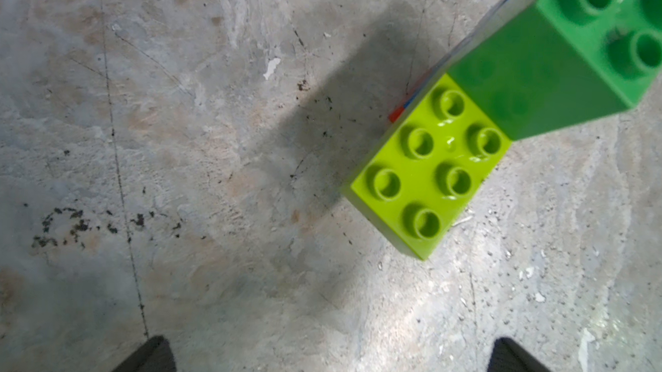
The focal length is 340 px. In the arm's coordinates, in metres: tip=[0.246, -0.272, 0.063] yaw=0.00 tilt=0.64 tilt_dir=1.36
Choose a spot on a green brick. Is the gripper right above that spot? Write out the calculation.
Green brick: at (571, 57)
Where the gripper would land: (312, 299)
Gap right in the picture ≈ 0.047 m
Gap up in the picture ≈ 0.067 m
Picture right, in the arm's axes = (cos(yaw), sin(yaw)) = (cos(0.00), sin(0.00)) = (1.000, 0.000)
Picture up, in the arm's axes = (-sin(yaw), cos(yaw)) = (0.000, 1.000)
Move = gap right × picture right + gap up × picture up = 0.047 × (1.000, 0.000) + 0.067 × (0.000, 1.000) = (0.047, 0.067) m
Target = tip + move = (0.246, -0.272) + (0.047, 0.067) = (0.293, -0.205) m
Distance to move = √(0.047² + 0.067²) = 0.082 m
Lined up (within 0.02 m)? 0.082 ≥ 0.02, so no
